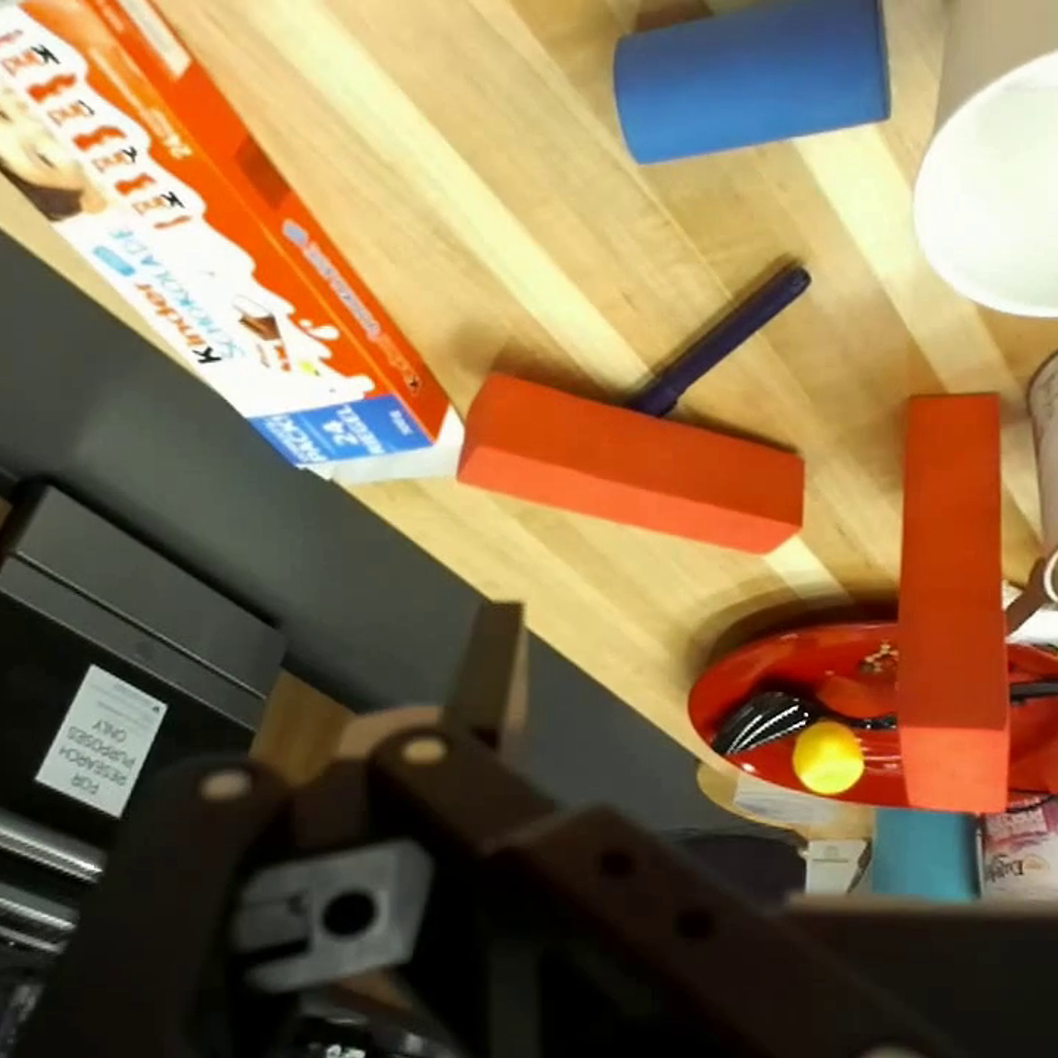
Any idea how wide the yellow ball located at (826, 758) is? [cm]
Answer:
Best guess: 4.6 cm.
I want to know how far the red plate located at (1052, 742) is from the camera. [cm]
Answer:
That's 65.2 cm.
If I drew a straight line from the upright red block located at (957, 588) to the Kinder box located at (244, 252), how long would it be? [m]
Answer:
I get 0.288 m.
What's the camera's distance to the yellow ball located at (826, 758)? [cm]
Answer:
The camera is 68.3 cm from the yellow ball located at (826, 758).
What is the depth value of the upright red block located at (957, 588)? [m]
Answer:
The camera is 0.391 m from the upright red block located at (957, 588).
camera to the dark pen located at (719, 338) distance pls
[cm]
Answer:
About 42.8 cm.
